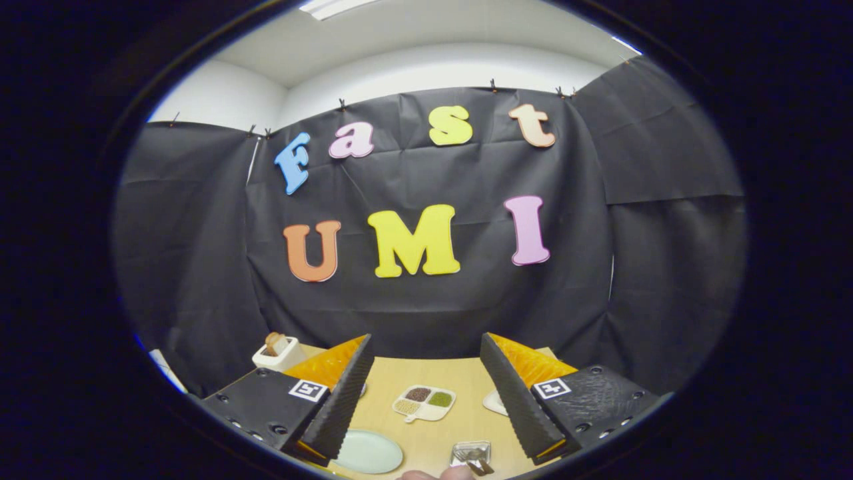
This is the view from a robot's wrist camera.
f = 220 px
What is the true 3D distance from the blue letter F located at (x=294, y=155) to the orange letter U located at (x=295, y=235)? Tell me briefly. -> About 486 mm, straight-line.
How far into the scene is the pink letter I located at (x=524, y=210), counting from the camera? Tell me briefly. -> Somewhere near 808 mm.
